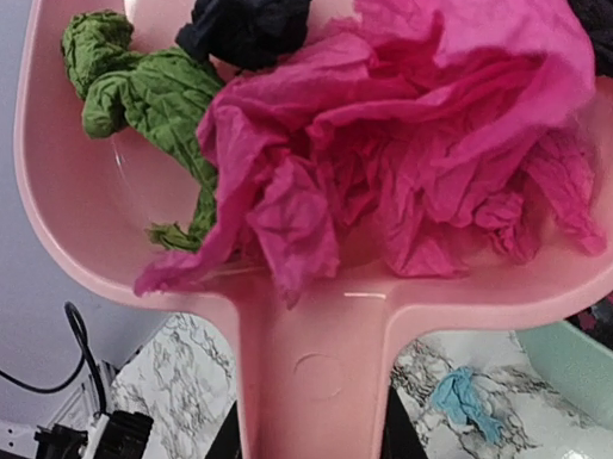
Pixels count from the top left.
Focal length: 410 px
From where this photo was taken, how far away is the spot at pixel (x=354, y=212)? Approx. 8.1 cm.
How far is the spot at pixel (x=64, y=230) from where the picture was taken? Approx. 7.7 cm.
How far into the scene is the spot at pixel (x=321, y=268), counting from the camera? Approx. 7.0 cm.
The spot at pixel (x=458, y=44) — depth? Approx. 6.2 cm.
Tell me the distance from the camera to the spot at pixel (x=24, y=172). Approx. 7.4 cm.
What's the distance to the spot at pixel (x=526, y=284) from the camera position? Approx. 6.5 cm.
